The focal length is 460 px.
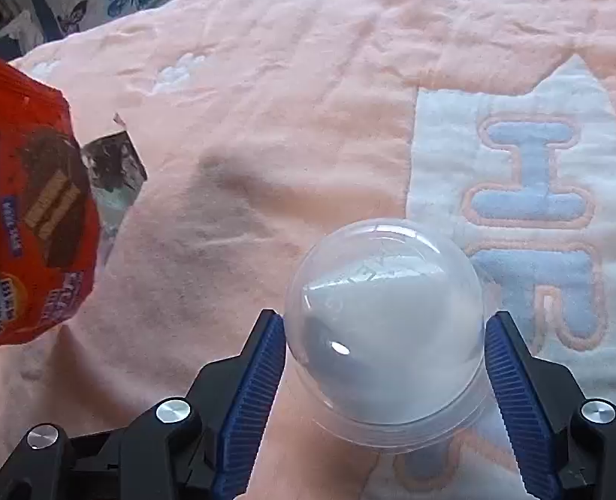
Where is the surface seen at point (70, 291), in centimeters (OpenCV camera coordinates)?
(-9.2, 1.8, 16.1)

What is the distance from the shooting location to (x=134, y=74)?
32.6 cm

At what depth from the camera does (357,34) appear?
0.256 m

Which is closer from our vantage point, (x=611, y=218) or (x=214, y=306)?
(x=611, y=218)

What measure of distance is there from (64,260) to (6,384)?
100mm

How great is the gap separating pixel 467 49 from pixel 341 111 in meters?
0.078

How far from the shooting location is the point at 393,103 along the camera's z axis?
8.31 inches

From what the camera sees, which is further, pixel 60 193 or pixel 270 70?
pixel 270 70

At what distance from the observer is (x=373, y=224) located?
156mm

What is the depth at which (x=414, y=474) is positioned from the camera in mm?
122

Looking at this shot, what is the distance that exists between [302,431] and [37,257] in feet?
0.347

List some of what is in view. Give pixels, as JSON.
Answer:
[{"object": "clear plastic dome lid", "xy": [388, 328]}]

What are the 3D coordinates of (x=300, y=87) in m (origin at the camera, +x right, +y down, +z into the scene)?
(-0.006, -0.087, 0.240)

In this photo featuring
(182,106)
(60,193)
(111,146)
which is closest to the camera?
(60,193)

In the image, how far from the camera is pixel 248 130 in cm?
23.3

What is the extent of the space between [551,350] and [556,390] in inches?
2.09

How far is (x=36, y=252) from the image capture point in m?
0.141

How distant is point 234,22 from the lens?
32.0 cm
